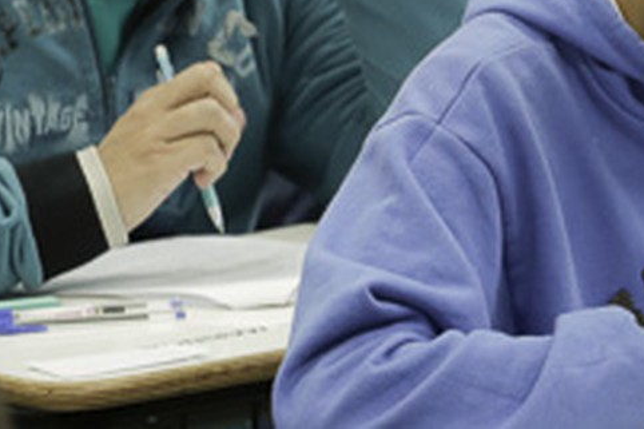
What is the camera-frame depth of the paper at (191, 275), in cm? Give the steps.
Edge pixels: (44, 285), (299, 283)
Physical size across the view ≈ 23.5 cm
Size in the image = √((299 - 44)² + (285 - 283)²) = 255 px
Focal length ≈ 4900 px
Distance = focal length · physical size / size in the image = 4900 · 23.5 / 255 = 451.6 cm
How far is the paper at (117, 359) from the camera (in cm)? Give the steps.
Edge pixels: (30, 373), (209, 351)
Physical size across the view ≈ 14.3 cm
Size in the image = √((209 - 30)² + (373 - 351)²) = 180 px
Distance = focal length · physical size / size in the image = 4900 · 14.3 / 180 = 389.3 cm
